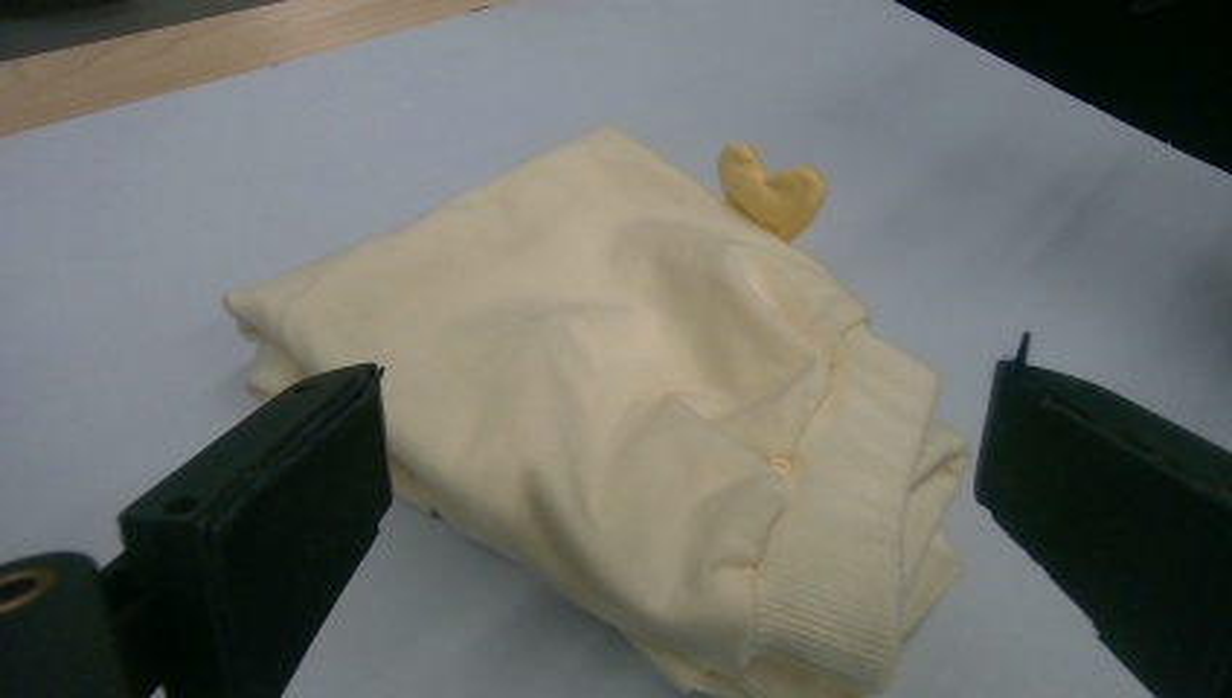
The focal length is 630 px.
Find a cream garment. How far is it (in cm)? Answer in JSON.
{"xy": [663, 428], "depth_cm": 15.9}
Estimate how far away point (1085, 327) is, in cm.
27.6
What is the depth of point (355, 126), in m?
0.288
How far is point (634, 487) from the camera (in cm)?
14.3
